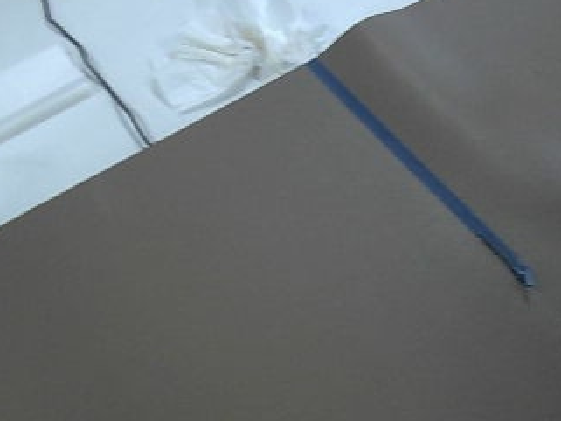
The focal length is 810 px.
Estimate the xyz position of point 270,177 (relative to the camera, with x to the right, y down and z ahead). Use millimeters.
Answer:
(-7, -23, 559)

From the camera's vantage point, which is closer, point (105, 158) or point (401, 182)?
point (401, 182)

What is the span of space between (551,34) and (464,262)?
0.702 feet

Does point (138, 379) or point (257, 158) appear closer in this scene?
point (138, 379)

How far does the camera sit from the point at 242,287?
20.04 inches

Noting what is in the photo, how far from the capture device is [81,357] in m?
0.490

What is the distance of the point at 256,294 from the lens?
0.505m

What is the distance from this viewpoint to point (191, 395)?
46.9cm

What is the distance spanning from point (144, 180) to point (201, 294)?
0.105m

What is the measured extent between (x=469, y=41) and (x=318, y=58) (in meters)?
0.112

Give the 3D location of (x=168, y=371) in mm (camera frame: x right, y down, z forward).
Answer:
(-67, 96, 479)

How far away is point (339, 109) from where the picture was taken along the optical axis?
23.25 inches

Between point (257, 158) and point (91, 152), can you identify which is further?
point (91, 152)

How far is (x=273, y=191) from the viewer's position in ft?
1.810

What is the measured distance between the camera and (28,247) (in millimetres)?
542

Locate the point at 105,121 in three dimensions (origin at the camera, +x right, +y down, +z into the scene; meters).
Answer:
(-0.159, -0.081, 0.742)

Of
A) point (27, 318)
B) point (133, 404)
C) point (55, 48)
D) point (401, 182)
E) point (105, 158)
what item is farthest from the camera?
point (55, 48)

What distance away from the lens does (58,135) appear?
0.737 meters

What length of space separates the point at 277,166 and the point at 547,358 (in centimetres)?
21.8

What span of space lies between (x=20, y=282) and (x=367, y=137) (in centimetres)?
25.5

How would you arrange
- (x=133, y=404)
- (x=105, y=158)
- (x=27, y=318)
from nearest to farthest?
(x=133, y=404) < (x=27, y=318) < (x=105, y=158)

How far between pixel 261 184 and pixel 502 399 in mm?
212

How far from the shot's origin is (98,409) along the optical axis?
468mm
